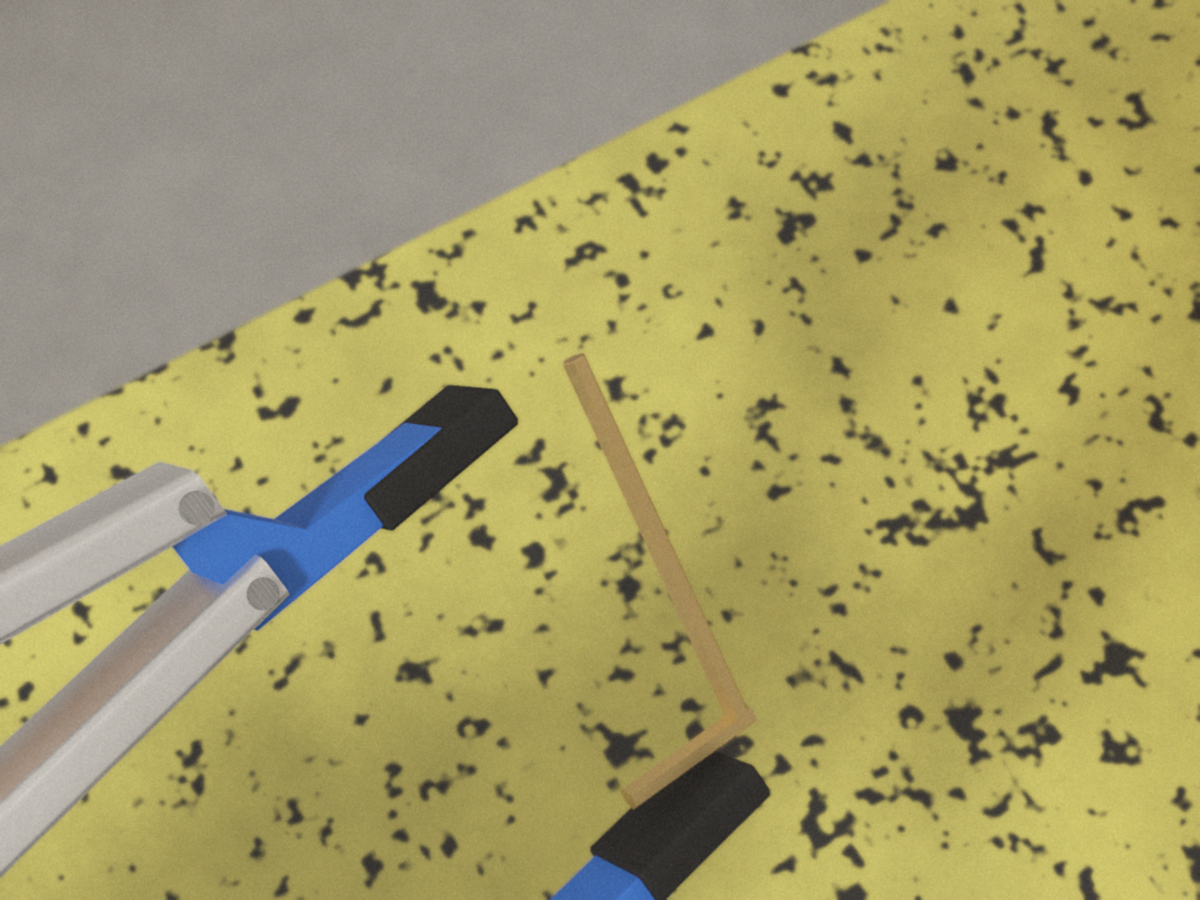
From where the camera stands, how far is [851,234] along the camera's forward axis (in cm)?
62.8

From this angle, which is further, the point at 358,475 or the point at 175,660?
the point at 358,475

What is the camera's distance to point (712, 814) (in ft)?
1.01

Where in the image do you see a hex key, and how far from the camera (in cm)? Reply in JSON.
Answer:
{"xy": [675, 588], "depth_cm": 31.0}

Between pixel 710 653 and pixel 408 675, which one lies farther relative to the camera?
pixel 408 675

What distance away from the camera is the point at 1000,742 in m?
0.55

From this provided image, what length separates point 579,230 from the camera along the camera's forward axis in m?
0.63

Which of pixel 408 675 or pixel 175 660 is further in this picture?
pixel 408 675

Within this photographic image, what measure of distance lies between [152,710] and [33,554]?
0.03 metres

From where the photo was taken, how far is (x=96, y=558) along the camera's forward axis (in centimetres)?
25.8

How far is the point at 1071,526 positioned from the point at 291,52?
1216 millimetres

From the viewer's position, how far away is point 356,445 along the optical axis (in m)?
0.59

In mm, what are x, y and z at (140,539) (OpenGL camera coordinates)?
(-61, -12, -261)

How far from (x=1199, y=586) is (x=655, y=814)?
1.020ft

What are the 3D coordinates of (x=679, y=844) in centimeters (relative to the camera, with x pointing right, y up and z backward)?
(1.2, -6.1, -30.4)

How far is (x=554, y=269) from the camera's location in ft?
2.04

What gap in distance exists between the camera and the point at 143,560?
26.2cm

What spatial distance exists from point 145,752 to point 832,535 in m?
0.21
